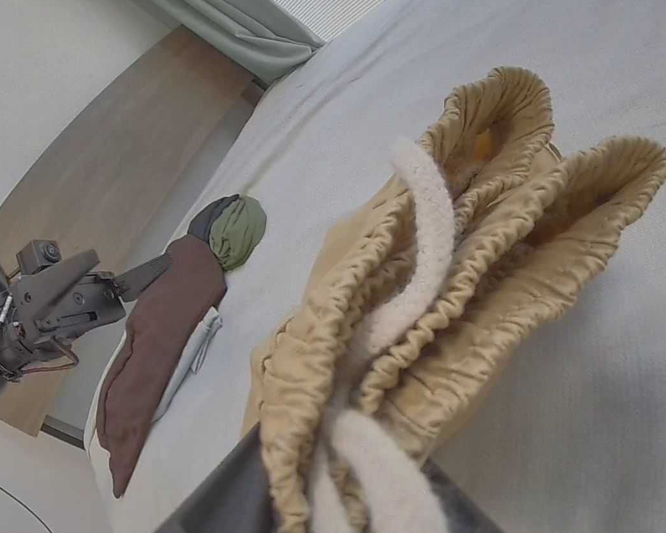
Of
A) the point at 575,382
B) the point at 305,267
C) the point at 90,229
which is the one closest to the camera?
the point at 575,382

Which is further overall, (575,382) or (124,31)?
(124,31)

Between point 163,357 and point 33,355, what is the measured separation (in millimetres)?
213

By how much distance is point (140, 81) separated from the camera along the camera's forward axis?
0.96m

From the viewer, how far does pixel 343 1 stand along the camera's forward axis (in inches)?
39.22

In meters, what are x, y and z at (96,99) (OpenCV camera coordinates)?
(-0.771, -0.533, 0.857)

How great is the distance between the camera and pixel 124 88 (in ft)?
3.02

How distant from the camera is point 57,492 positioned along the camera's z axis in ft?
1.90

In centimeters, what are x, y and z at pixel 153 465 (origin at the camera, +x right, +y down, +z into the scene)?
(-22.6, 25.7, 35.7)

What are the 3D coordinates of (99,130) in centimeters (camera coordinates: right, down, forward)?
(-73.5, -41.9, 85.7)

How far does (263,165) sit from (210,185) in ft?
1.23

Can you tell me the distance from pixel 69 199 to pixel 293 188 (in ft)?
2.50

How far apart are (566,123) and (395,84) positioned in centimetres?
29.6

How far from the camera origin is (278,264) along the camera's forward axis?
1.294 ft

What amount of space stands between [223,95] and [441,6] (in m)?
0.95

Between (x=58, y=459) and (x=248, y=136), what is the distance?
1059 mm

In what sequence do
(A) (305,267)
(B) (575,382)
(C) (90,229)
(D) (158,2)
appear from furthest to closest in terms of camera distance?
(D) (158,2) > (C) (90,229) > (A) (305,267) > (B) (575,382)

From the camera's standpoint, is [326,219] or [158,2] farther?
[158,2]

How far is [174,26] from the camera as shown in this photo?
3.491ft

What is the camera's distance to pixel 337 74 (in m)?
0.67

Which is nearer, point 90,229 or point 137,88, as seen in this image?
point 90,229

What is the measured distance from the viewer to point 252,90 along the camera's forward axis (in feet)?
4.17

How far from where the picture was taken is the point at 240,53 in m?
1.09
